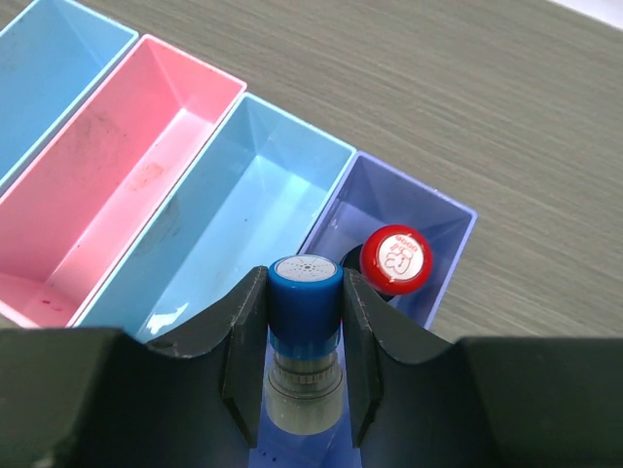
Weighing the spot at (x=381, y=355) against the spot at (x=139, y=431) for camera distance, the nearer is the spot at (x=139, y=431).
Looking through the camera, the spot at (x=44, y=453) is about 3.1 centimetres away.
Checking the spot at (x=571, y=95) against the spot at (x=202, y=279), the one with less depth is the spot at (x=202, y=279).
